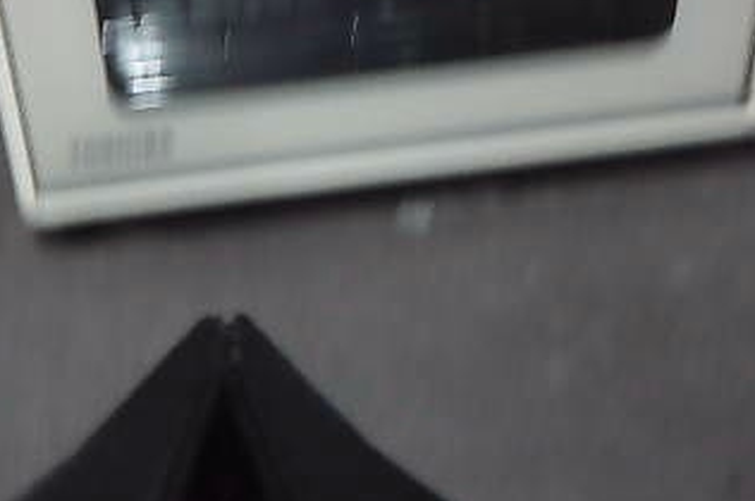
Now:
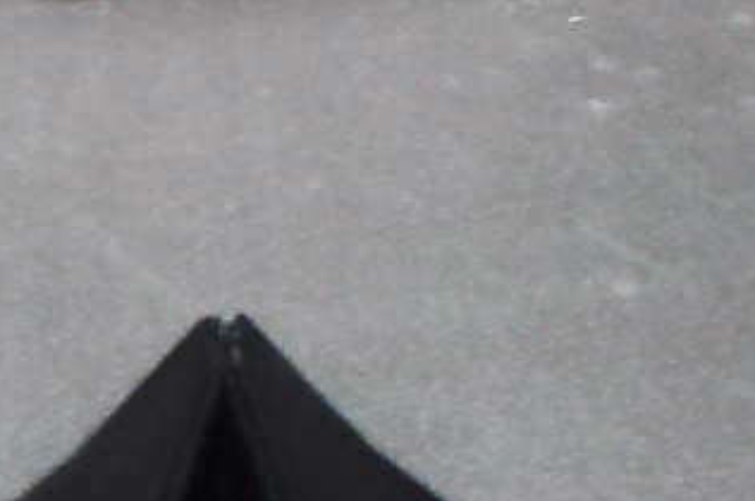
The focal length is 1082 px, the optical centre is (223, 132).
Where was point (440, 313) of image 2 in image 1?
out of view
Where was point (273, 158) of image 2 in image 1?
hidden
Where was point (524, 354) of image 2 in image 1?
out of view
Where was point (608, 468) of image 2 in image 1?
out of view
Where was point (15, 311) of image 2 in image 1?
out of view
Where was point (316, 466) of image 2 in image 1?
on the gripper
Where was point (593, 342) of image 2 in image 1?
out of view
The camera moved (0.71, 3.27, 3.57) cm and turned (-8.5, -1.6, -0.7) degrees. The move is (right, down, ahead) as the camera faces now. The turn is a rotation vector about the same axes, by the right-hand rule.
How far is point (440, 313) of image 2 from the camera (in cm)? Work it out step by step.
Match in image 1: out of view, so can't triangulate
Depth by eye ≈ 27.5 cm
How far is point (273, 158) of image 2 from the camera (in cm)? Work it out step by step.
Match in image 1: hidden, so can't triangulate
Depth by eye ≈ 33.1 cm
